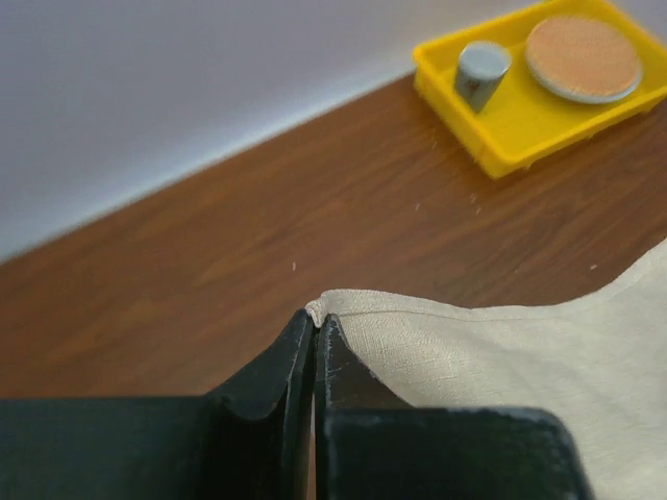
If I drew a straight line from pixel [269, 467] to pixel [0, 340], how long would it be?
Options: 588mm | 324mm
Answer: 588mm
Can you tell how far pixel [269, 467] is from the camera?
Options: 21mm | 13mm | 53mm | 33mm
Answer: 53mm
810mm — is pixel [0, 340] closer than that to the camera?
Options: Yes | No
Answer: Yes
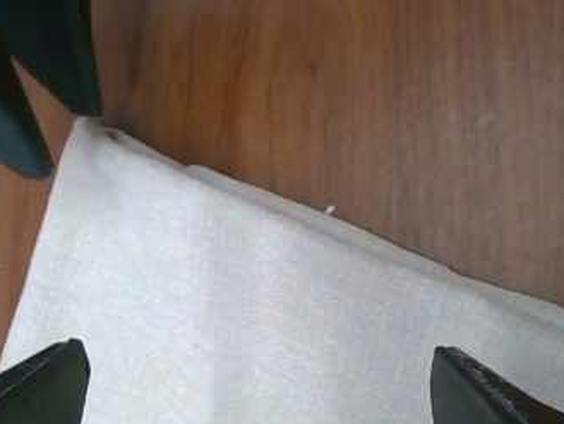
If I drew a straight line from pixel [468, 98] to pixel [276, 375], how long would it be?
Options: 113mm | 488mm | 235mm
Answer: 113mm
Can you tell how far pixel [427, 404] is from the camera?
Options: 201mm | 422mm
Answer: 201mm
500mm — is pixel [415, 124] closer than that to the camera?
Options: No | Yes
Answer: Yes
